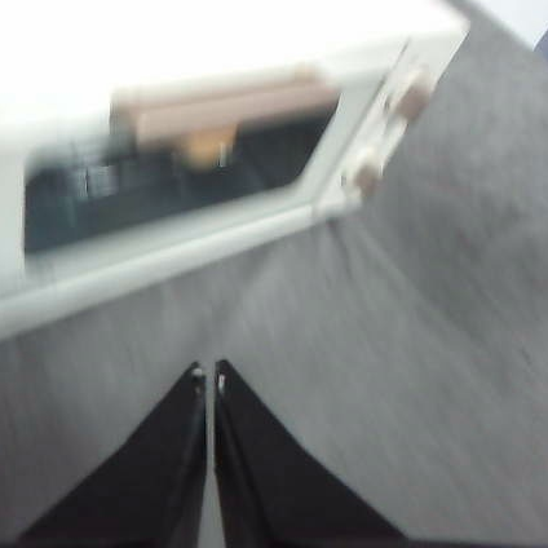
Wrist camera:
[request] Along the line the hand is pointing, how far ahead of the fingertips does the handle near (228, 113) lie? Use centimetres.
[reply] That'd be 20.1 centimetres.
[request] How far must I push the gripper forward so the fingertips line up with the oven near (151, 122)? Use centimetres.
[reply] 17.3 centimetres forward.
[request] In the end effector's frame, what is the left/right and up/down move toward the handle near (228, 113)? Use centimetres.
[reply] It's 0.9 centimetres right and 2.5 centimetres up in the gripper's frame.
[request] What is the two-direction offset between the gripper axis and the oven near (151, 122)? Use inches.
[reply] The sideways and vertical offset from the gripper's axis to the oven near (151, 122) is 1.1 inches left and 1.0 inches up.
